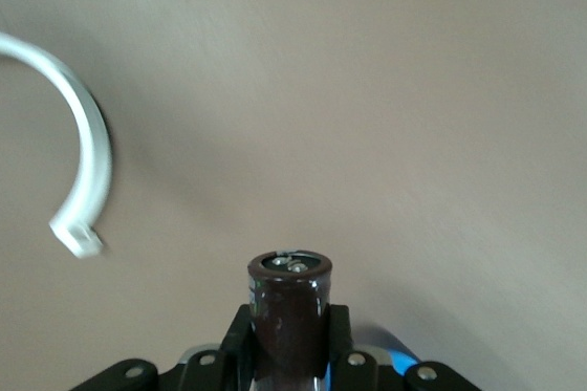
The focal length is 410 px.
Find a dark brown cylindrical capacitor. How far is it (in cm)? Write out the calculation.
Location: (289, 281)
Edges: (258, 343), (326, 343)
Apparent size = 326 - 258 = 68 px
Actual size: about 2.3 cm
Depth = focal length * actual size / apparent size = 410 * 2.3 / 68 = 13.9 cm
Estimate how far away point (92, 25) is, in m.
0.295
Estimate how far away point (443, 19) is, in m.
0.299
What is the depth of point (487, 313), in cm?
32.6
